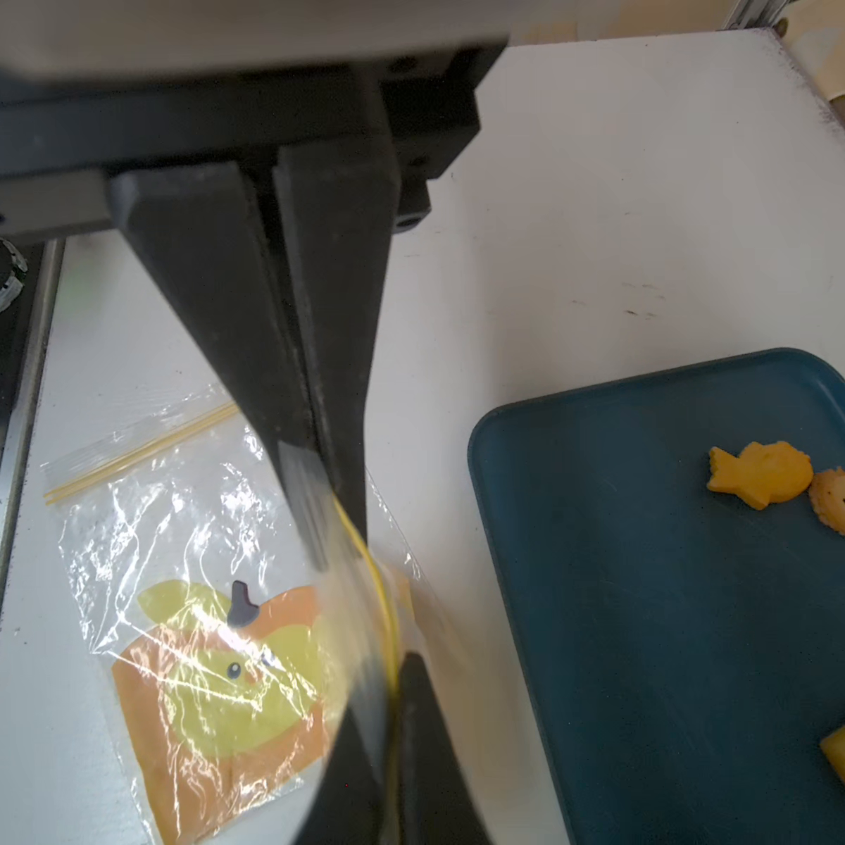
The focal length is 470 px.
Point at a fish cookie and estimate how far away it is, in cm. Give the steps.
Pixel: (768, 473)
Edge pixels: (712, 476), (812, 476)
Span in pixels = 812 - 712 = 100 px
Real span: about 5.9 cm
Depth = focal length * real span / span in pixels = 470 * 5.9 / 100 = 27.7 cm
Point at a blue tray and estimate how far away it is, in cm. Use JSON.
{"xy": [712, 635], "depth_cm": 26.4}
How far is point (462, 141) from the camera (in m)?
0.099
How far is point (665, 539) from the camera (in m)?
0.284
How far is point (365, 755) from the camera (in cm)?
6.9
